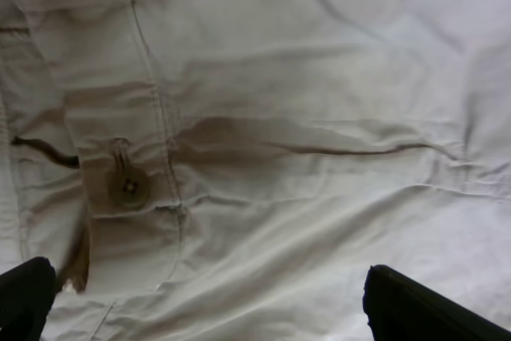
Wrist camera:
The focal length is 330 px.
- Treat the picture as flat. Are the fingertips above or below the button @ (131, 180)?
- The fingertips appear below the button @ (131, 180) in the picture.
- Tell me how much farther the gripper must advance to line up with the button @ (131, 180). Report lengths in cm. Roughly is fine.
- 7 cm along the approach axis.
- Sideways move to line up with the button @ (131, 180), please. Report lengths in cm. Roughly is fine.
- Estimate: 4 cm to the left.
